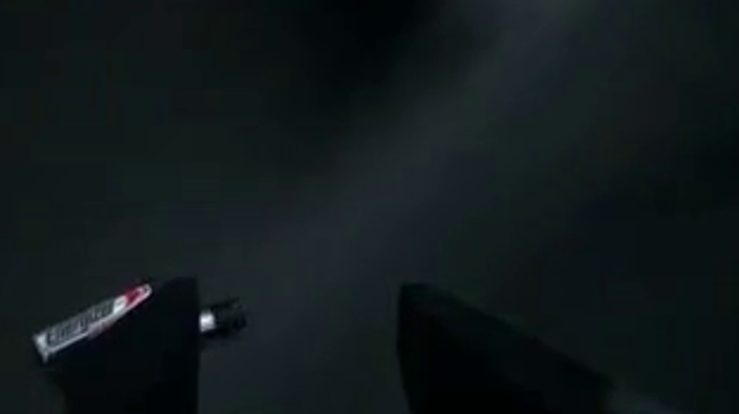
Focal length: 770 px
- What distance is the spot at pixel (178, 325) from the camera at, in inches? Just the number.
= 3.4
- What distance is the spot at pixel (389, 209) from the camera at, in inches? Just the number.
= 11.8
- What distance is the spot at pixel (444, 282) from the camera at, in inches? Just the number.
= 11.7
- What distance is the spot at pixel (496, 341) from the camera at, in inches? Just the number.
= 3.5
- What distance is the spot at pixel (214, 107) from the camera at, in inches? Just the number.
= 11.1
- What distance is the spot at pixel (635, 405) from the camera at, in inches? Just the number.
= 2.9
